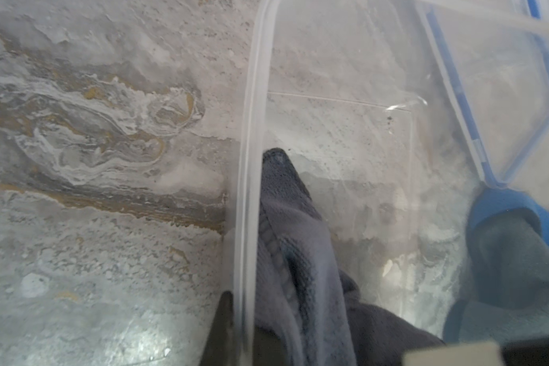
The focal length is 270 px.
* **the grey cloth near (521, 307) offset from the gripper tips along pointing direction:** 0.069 meters
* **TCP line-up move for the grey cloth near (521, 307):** Right: 0.209 meters, then down: 0.103 meters
